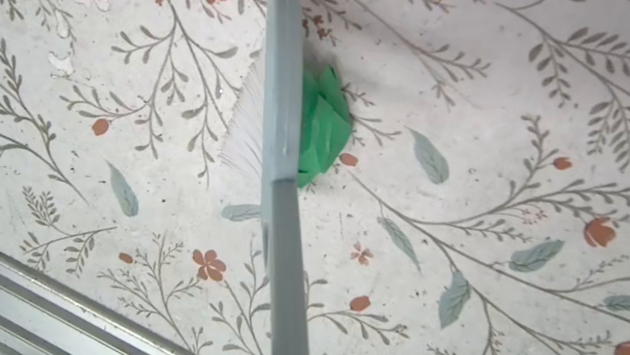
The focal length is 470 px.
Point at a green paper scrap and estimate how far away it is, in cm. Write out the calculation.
Position in the image: (327, 123)
Endpoints: (324, 171), (329, 68)
Size in pixels = √((329 − 324)² + (171 − 68)²) = 103 px
Physical size ≈ 4.1 cm
Depth = focal length × physical size / size in pixels = 470 × 4.1 / 103 = 18.7 cm
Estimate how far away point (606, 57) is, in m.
0.177
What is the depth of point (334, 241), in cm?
22.7
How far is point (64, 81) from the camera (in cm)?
23.7
